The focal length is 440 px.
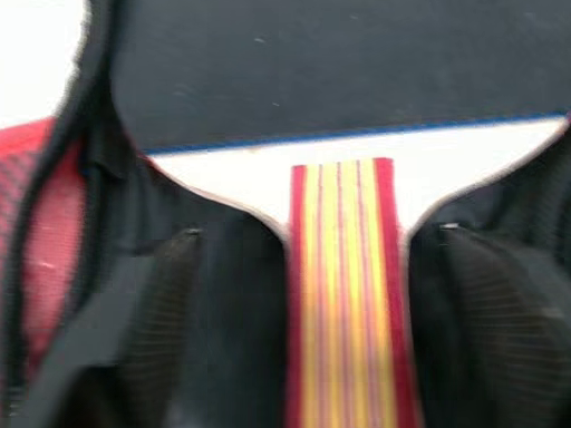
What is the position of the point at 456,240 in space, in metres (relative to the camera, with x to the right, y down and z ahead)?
(0.038, 0.006, 0.099)

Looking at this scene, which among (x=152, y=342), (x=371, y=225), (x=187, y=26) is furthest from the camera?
(x=187, y=26)

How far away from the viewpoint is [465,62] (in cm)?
12.8

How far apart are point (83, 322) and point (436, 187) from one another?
0.085m

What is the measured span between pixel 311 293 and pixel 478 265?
37 mm

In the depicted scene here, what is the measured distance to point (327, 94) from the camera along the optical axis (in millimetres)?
134

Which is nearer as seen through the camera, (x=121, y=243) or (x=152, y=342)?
(x=152, y=342)

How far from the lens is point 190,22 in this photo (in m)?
0.156

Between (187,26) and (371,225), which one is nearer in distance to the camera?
(371,225)

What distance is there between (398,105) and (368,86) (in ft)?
0.039

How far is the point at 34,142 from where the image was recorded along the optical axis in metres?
0.151

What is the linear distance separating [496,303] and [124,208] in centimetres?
10.9

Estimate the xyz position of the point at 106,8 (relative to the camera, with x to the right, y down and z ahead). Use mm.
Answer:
(-68, -79, 164)

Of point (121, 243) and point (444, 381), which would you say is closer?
point (444, 381)

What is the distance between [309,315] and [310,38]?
0.090 m

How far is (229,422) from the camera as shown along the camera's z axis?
10.4 centimetres

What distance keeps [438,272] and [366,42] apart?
7.5 cm

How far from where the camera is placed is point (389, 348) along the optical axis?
0.097m

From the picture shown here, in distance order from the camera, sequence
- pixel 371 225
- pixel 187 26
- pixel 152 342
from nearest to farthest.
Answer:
pixel 152 342 < pixel 371 225 < pixel 187 26

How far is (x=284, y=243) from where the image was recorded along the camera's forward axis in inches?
4.45

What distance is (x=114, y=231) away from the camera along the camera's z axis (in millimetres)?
139

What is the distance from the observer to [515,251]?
0.275 ft

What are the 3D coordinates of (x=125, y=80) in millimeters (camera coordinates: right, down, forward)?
(-56, -47, 152)
